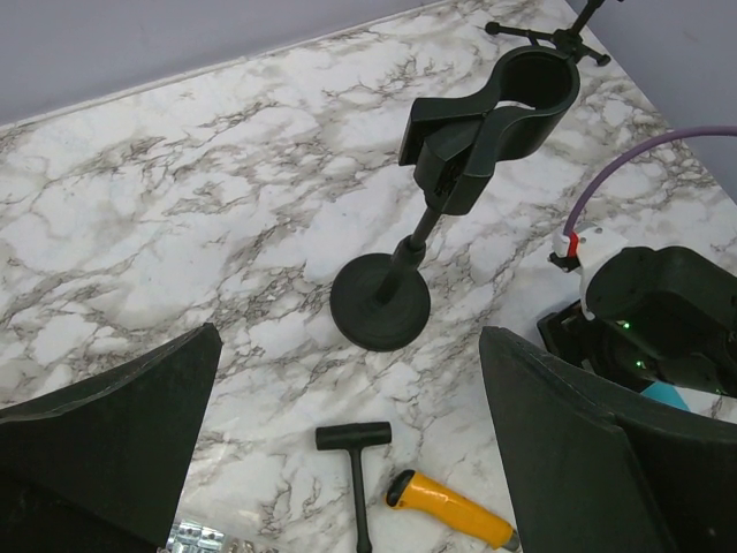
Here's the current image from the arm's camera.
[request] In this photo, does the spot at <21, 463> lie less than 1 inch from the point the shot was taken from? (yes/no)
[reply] no
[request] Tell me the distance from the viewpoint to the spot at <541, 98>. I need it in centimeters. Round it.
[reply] 25 centimeters
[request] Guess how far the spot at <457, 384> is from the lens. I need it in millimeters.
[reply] 482 millimeters
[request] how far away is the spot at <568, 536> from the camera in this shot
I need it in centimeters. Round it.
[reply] 9 centimeters
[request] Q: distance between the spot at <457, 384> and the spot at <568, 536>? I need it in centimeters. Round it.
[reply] 40 centimeters
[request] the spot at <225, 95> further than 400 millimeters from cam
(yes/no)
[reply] yes
